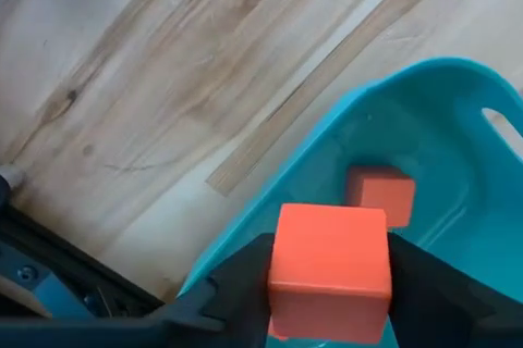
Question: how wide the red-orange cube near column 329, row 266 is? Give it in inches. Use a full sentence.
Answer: A gripper closing on the red-orange cube near column 329, row 266 needs an opening of about 1.2 inches.

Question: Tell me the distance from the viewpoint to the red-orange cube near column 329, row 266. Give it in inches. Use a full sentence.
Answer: Looking through the camera, the red-orange cube near column 329, row 266 is about 3.5 inches away.

